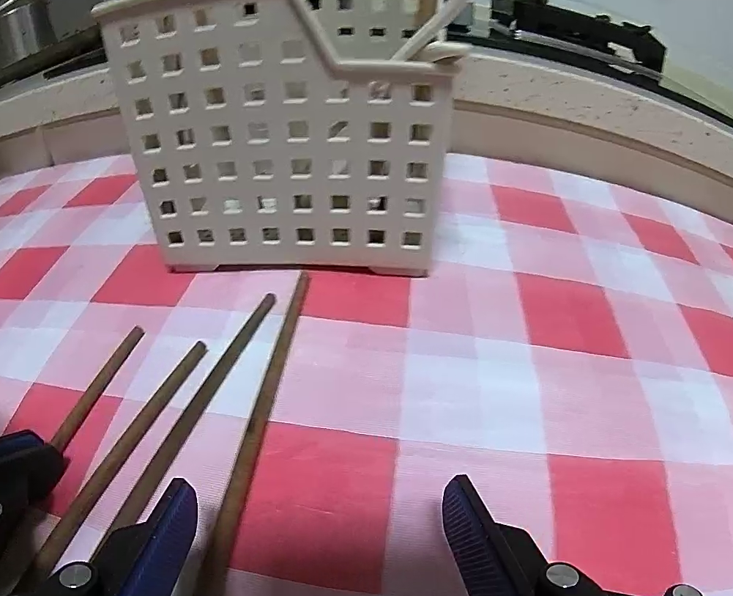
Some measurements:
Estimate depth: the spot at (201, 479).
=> 13.9 cm
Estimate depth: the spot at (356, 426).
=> 16.0 cm
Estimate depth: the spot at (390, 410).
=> 16.6 cm
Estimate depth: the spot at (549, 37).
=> 45.9 cm
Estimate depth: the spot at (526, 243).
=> 26.7 cm
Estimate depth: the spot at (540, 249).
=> 26.4 cm
